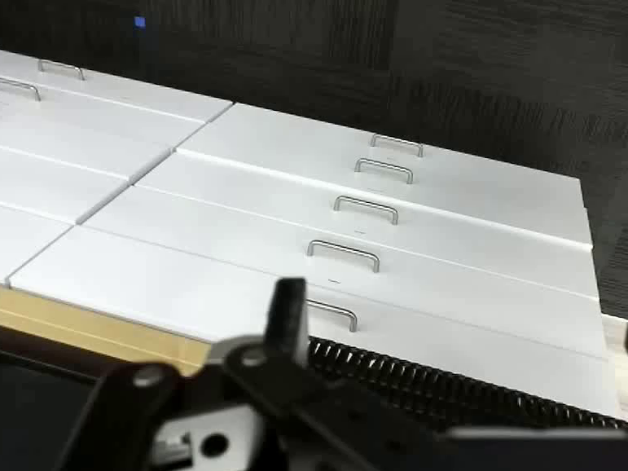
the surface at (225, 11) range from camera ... 1.41 m
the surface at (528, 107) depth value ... 1.30 m
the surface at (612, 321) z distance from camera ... 1.50 m
